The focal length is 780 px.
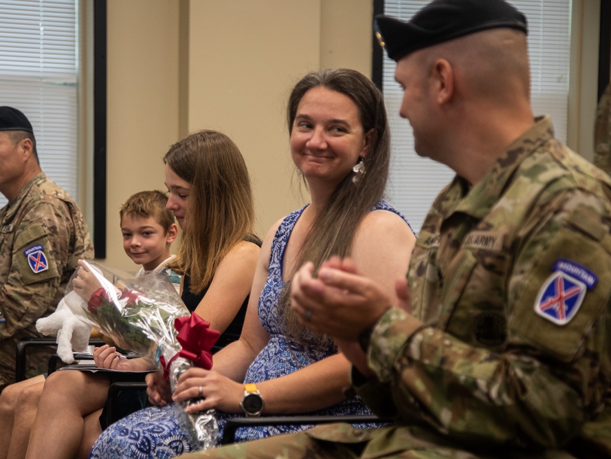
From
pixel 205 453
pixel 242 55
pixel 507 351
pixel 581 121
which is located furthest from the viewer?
pixel 581 121

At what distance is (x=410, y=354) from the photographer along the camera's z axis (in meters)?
1.12

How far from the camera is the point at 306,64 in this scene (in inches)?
188

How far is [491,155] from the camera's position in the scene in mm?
1252

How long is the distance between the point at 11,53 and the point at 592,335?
4.59m

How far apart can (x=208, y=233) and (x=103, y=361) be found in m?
0.53

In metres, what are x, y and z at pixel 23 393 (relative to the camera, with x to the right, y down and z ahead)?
(-1.00, 0.58, 2.76)

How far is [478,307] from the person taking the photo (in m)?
1.15

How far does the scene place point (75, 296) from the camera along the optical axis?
231 centimetres

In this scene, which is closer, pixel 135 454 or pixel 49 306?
pixel 135 454

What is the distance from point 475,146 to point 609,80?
4664mm

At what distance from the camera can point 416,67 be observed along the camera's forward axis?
4.26ft

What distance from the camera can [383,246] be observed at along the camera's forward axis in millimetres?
1877

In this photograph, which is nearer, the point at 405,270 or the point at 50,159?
the point at 405,270

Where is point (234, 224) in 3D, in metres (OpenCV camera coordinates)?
(-0.24, -0.02, 2.58)

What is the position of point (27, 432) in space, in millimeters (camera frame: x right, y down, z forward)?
(-969, 706, 2709)

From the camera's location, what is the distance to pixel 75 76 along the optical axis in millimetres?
4962

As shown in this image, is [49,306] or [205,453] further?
[49,306]

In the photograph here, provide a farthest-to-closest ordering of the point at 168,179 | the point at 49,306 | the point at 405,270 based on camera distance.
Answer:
the point at 49,306 > the point at 168,179 > the point at 405,270

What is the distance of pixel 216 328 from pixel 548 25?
419 cm

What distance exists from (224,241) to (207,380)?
0.77 meters

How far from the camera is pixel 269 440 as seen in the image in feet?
4.65

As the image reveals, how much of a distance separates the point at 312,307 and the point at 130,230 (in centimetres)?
235
